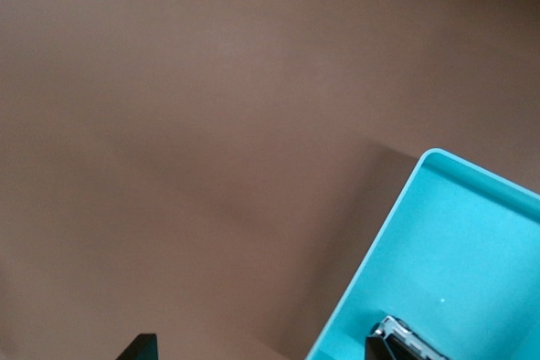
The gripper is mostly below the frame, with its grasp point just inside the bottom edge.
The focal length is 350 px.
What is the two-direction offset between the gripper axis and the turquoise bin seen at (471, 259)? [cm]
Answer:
Right 24.1 cm, down 2.7 cm.
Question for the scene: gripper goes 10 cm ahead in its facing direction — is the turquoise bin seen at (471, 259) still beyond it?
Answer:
Yes.
